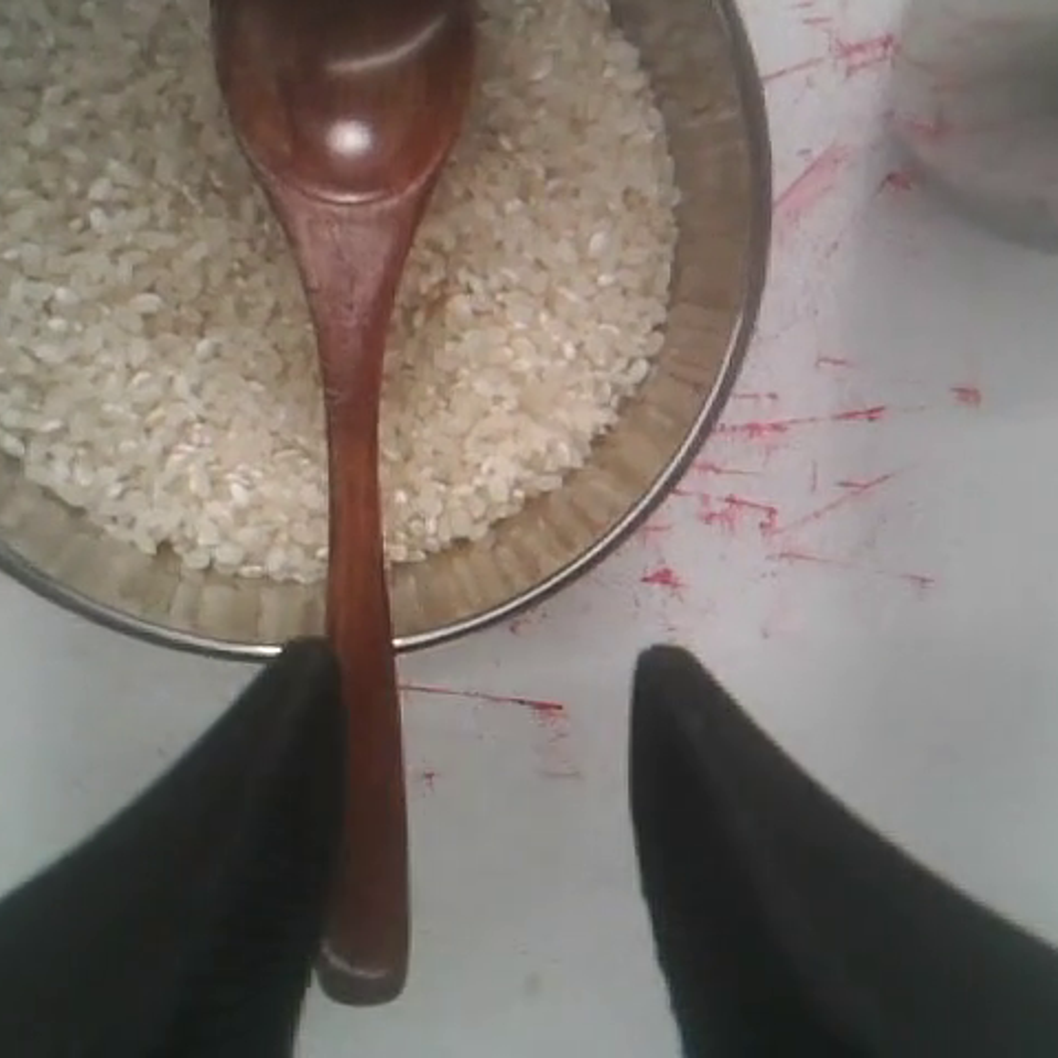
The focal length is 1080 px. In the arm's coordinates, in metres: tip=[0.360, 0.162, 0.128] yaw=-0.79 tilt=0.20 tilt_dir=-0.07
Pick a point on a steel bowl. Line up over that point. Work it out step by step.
Steel bowl: pixel (662, 419)
Going straight down, the gripper lands at: (417, 560)
Error right in the picture ≈ 0.039 m
Error up in the picture ≈ 0.027 m
Picture right, in the arm's axes = (cos(yaw), sin(yaw)) = (cos(-0.79), sin(-0.79)) = (0.704, -0.710)
Picture up, in the arm's axes = (-sin(yaw), cos(yaw)) = (0.710, 0.704)
Move = error right * picture right + error up * picture up = 0.039 * (0.704, -0.710) + 0.027 * (0.710, 0.704) = (0.047, -0.009) m
Goal = tip + move = (0.360, 0.162) + (0.047, -0.009) = (0.407, 0.153) m
Distance to move = sqrt(0.047^2 + (-0.009)^2) = 0.048 m
Already lined up (within 0.02 m)? 0.048 >= 0.02, so no
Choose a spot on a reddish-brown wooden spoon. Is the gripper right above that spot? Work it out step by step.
Reddish-brown wooden spoon: pixel (355, 439)
Going straight down, the gripper lands at: (417, 560)
Error right in the picture ≈ -0.011 m
Error up in the picture ≈ 0.024 m
Picture right, in the arm's axes = (cos(yaw), sin(yaw)) = (cos(-0.79), sin(-0.79)) = (0.704, -0.710)
Picture up, in the arm's axes = (-sin(yaw), cos(yaw)) = (0.710, 0.704)
Move = error right * picture right + error up * picture up = -0.011 * (0.704, -0.710) + 0.024 * (0.710, 0.704) = (0.009, 0.025) m
Goal = tip + move = (0.360, 0.162) + (0.009, 0.025) = (0.369, 0.187) m
Distance to move = sqrt(0.009^2 + 0.025^2) = 0.027 m
Lined up (within 0.02 m)? 0.027 >= 0.02, so no
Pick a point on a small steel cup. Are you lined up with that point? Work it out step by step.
Small steel cup: pixel (1043, 135)
Going straight down, the gripper lands at: (417, 560)
Error right in the picture ≈ 0.104 m
Error up in the picture ≈ 0.075 m
Picture right, in the arm's axes = (cos(yaw), sin(yaw)) = (cos(-0.79), sin(-0.79)) = (0.704, -0.710)
Picture up, in the arm's axes = (-sin(yaw), cos(yaw)) = (0.710, 0.704)
Move = error right * picture right + error up * picture up = 0.104 * (0.704, -0.710) + 0.075 * (0.710, 0.704) = (0.126, -0.021) m
Goal = tip + move = (0.360, 0.162) + (0.126, -0.021) = (0.486, 0.141) m
Distance to move = sqrt(0.126^2 + (-0.021)^2) = 0.128 m
Lined up (within 0.02 m)? 0.128 >= 0.02, so no
